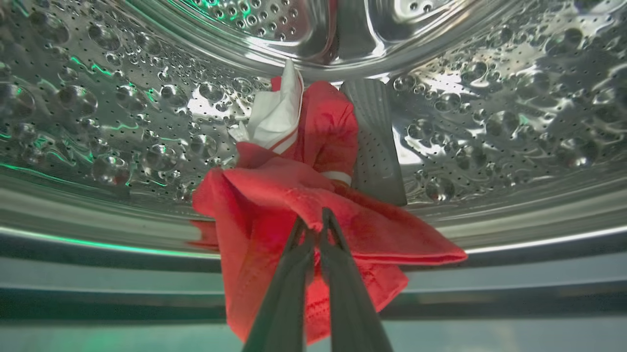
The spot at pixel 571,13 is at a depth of 21.2 centimetres.
